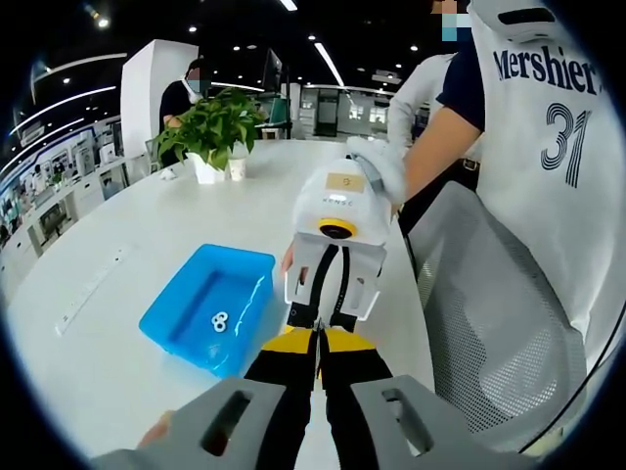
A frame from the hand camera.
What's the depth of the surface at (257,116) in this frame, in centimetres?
about 59 centimetres
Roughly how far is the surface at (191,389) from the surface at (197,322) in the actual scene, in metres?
about 0.09 metres
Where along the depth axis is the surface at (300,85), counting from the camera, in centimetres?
about 480 centimetres
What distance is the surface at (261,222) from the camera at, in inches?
about 18 inches
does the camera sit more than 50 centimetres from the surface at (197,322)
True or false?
false
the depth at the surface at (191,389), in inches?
about 6 inches
